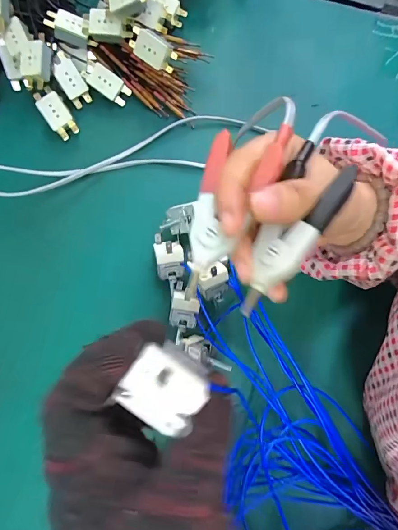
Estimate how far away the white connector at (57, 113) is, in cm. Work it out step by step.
Edge pixels: (40, 97), (68, 139)
Real size ≈ 6.0 cm
Size in pixels = √((68 - 40)² + (139 - 97)²) = 50 px
Focal length ≈ 330 px
Depth = focal length × real size / size in pixels = 330 × 6.0 / 50 = 39.6 cm
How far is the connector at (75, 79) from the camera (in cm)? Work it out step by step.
Edge pixels: (57, 52), (90, 103)
Real size ≈ 7.4 cm
Size in pixels = √((90 - 57)² + (103 - 52)²) = 61 px
Depth = focal length × real size / size in pixels = 330 × 7.4 / 61 = 40.0 cm
